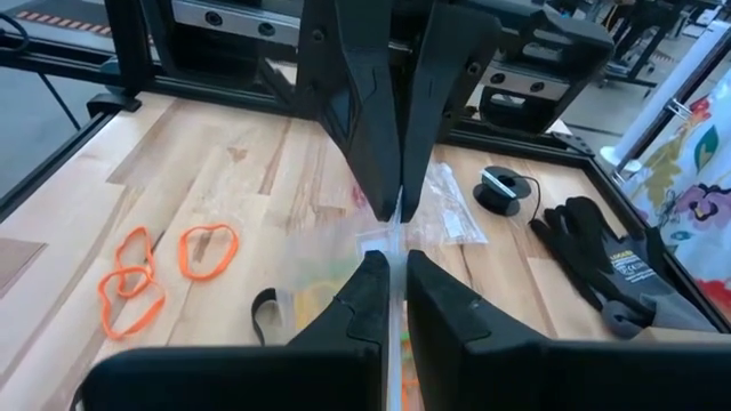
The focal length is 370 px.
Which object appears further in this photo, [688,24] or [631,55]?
[631,55]

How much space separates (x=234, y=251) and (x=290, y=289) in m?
0.071

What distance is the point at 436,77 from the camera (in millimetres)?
131

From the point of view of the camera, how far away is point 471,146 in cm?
61.1

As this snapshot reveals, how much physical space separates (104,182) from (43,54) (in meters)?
0.307

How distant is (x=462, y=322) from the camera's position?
66 millimetres

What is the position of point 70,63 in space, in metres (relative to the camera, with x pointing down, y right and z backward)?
(-0.206, -0.425, -0.531)

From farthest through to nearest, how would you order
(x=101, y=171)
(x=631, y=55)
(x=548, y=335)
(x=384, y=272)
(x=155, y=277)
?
(x=631, y=55) > (x=101, y=171) > (x=548, y=335) > (x=155, y=277) > (x=384, y=272)

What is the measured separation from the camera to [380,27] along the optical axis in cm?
12.8

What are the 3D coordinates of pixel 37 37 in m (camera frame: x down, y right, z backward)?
(-0.253, -0.490, -0.552)

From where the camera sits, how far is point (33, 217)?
0.348 metres

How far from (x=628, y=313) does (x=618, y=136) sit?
10.894ft

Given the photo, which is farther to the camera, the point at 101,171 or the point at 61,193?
the point at 101,171

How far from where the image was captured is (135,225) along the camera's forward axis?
36.4 centimetres

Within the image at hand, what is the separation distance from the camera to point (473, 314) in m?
0.068

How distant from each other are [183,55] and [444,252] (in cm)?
33.4

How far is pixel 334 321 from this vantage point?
0.065 meters

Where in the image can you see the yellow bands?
(313,299)
